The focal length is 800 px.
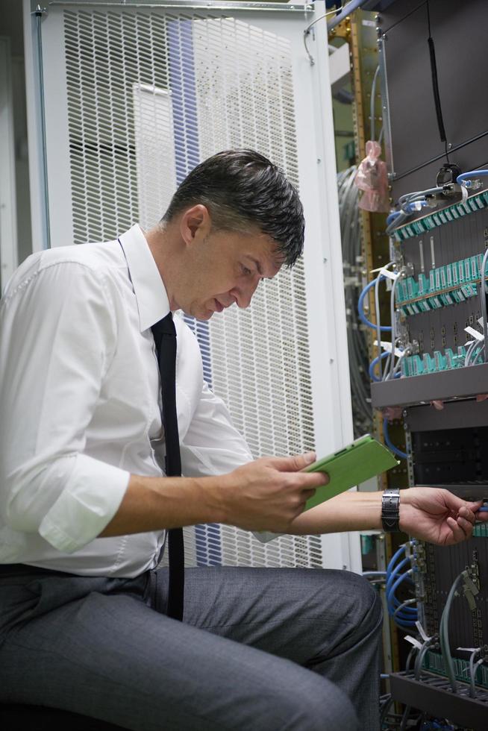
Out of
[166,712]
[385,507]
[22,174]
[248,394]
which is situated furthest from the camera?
[22,174]

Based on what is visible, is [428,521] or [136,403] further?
[428,521]

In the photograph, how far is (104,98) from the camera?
204cm

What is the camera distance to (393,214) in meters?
1.94

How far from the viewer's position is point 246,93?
2.11 m

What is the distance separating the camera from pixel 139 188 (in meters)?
2.03

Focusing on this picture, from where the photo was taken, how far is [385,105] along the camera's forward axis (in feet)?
6.60

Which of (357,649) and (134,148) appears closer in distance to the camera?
(357,649)

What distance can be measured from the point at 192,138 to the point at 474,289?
836mm

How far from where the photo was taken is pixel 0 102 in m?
2.74

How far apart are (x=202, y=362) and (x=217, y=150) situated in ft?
1.80

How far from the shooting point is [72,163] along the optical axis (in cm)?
202

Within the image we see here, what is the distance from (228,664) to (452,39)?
4.54ft

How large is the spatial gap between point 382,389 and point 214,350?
445mm

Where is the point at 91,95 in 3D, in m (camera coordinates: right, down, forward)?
(-0.39, -0.68, 2.03)

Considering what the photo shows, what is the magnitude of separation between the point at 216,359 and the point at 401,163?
66 cm

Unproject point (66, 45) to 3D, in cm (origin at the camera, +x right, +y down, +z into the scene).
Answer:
(-45, -81, 204)

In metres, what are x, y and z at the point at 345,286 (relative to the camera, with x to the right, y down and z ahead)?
(0.34, -0.27, 2.69)

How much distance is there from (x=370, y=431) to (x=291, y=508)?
1.65m

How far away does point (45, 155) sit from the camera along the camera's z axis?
1998mm

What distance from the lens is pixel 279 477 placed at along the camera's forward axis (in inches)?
48.1

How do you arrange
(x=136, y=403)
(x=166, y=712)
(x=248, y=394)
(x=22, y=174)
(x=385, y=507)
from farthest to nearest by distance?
(x=22, y=174), (x=248, y=394), (x=385, y=507), (x=136, y=403), (x=166, y=712)

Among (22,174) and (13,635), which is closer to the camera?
(13,635)
